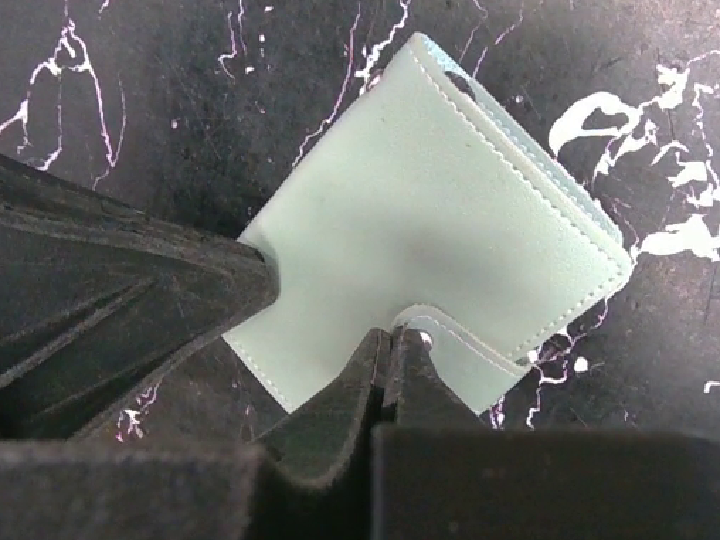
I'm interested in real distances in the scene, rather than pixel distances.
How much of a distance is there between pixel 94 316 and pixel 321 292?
56 millimetres

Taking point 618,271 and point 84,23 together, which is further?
point 84,23

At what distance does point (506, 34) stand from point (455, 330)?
2.95 inches

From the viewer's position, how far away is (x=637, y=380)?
0.166 metres

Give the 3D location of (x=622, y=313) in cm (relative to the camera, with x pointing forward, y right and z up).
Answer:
(16.1, 7.2, -1.2)

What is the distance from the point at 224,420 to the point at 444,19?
148mm

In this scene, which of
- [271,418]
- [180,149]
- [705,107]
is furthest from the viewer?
[271,418]

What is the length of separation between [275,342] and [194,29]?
0.090 metres

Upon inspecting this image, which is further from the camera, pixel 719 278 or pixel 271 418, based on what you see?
pixel 271 418

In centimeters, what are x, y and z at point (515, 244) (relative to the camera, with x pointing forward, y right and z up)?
(14.4, 3.7, 0.6)

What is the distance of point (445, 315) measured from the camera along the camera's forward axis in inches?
6.23

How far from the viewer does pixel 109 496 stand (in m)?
0.033

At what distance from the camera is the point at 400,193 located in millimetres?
151

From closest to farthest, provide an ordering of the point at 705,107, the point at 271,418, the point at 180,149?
the point at 705,107
the point at 180,149
the point at 271,418

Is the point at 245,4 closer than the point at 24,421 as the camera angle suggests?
No

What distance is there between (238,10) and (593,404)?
147mm

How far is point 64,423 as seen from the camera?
0.475 ft

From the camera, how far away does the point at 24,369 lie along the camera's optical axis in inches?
5.25

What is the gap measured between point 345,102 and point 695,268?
102mm

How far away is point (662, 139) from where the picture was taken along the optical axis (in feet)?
0.470

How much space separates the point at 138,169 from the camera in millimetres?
193

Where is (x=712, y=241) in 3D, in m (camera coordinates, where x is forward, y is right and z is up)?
(0.147, 0.090, 0.007)

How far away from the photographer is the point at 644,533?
0.029 meters
